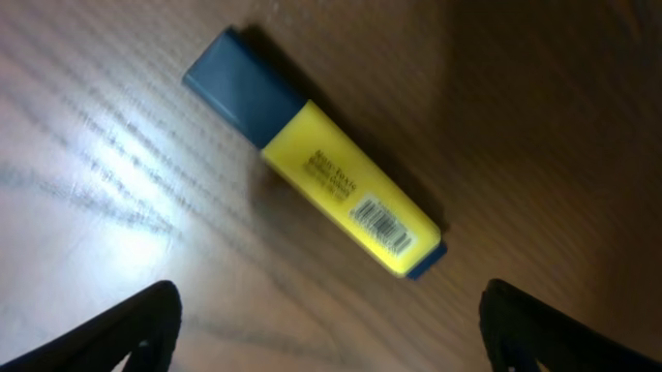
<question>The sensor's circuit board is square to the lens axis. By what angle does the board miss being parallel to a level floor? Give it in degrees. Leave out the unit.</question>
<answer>19</answer>
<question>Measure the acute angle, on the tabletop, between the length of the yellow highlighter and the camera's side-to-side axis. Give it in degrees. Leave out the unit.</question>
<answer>45</answer>
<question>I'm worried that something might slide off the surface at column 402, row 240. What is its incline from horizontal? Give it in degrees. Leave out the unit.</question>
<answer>3</answer>
